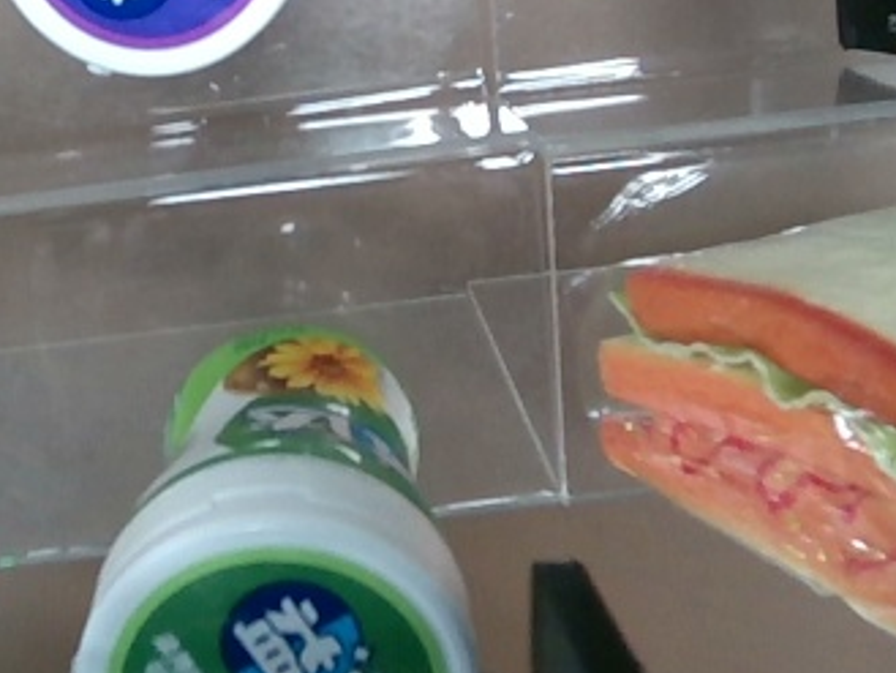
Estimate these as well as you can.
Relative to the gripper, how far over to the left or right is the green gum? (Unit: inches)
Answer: 0.2 inches to the right
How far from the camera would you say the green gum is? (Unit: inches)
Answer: 5.5 inches
